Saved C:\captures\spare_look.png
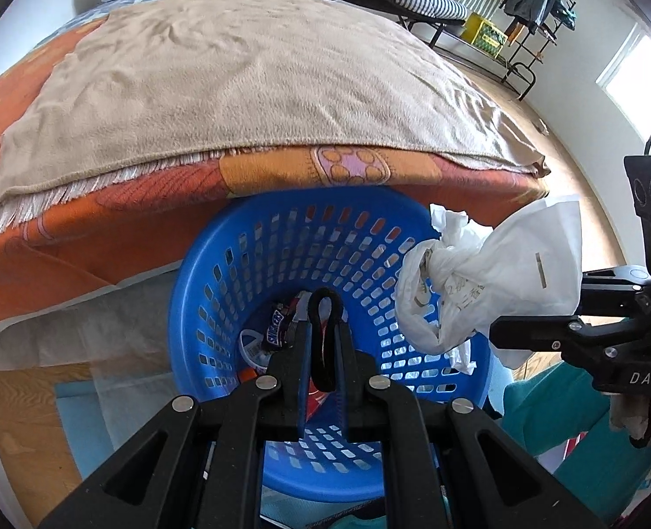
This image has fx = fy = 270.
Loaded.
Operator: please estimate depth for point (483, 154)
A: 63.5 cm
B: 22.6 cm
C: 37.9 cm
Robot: B
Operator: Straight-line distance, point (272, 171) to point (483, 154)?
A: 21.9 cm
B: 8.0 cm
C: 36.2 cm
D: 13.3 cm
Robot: A
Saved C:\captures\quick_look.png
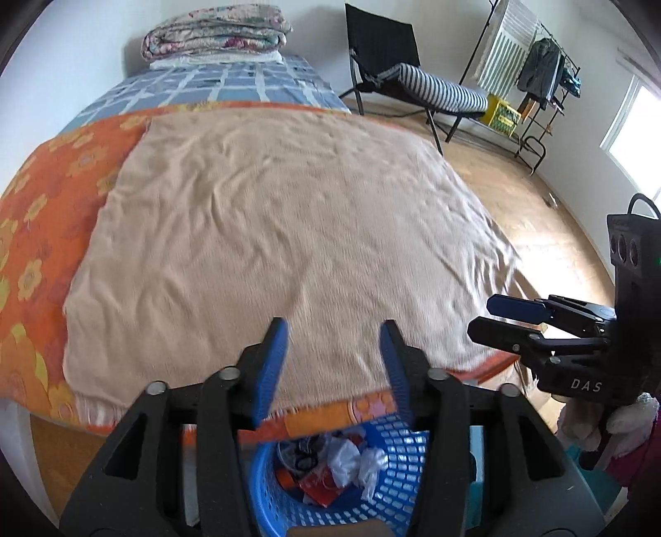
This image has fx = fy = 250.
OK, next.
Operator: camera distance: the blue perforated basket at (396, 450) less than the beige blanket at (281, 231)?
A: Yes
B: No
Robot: B
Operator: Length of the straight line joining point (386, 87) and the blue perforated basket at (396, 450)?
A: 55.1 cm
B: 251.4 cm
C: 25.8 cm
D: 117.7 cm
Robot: D
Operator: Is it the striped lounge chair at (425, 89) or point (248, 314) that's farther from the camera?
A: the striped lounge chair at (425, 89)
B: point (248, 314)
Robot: A
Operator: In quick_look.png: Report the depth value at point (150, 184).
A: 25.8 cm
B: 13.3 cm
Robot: A
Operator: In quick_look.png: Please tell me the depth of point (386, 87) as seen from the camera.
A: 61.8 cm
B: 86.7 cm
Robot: B
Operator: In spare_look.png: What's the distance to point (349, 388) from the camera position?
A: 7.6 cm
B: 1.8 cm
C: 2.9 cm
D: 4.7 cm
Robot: A
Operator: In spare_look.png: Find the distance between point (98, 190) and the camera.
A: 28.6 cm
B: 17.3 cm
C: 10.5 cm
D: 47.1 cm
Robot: C
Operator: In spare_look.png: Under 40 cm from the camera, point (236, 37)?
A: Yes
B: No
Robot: A
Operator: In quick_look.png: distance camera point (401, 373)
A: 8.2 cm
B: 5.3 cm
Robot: A
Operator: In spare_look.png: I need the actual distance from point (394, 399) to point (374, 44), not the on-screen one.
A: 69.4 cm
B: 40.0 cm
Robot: B
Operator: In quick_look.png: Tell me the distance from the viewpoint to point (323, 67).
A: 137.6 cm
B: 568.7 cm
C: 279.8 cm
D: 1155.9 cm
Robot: A
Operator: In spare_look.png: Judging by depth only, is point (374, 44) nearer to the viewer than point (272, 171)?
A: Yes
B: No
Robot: B
